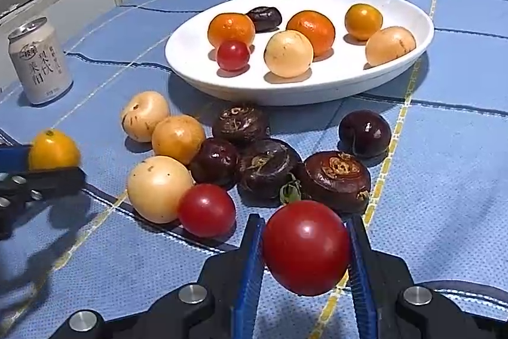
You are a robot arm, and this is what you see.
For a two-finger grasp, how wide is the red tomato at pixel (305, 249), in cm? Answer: ~3.0 cm
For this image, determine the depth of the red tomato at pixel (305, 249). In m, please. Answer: ~0.107 m
